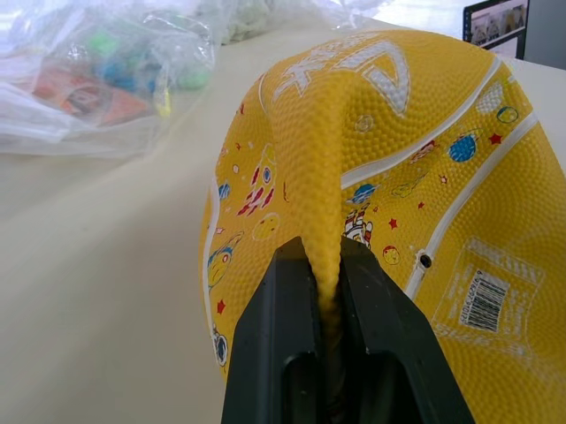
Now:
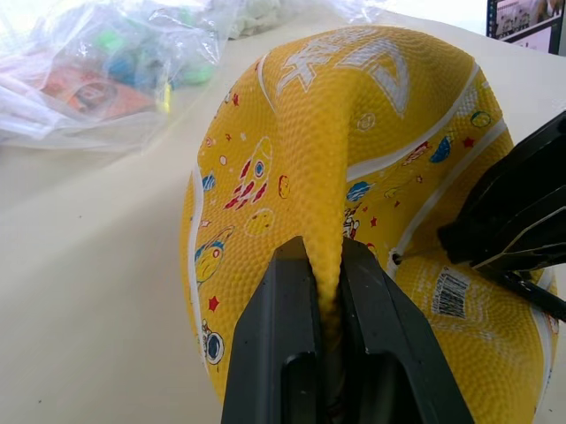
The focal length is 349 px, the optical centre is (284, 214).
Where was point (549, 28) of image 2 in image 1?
[516, 38]
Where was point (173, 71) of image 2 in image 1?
[173, 74]
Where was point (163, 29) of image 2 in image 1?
[159, 32]
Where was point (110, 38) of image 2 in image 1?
[104, 40]
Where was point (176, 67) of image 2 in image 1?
[175, 71]
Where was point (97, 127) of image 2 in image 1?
[95, 132]
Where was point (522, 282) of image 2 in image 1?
moved
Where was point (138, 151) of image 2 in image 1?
[140, 157]
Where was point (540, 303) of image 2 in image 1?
out of view
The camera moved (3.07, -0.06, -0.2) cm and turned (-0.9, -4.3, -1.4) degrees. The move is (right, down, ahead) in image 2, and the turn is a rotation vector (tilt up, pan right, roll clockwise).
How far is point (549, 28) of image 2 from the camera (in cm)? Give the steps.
In image 1: (516, 38)
Lens distortion: too large to triangulate
Depth by eye: about 81.0 cm
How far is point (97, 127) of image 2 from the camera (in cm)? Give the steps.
In image 1: (95, 132)
Lens distortion: small
Corrected for the turn = (95, 132) rotated by (0.9, 4.3, 1.4) degrees = (129, 125)
Parallax in x = 129 - 97 = 32 px
Pixels from centre = 129 - 284 = -155 px
Depth = (focal length * move right - pixels from centre * move ahead) / parallax = (349 * 3.07 - (-155) * (-0.2)) / 32 = (1071.43 - 31) / 32 = 1040.43 / 32 = 32.5 cm
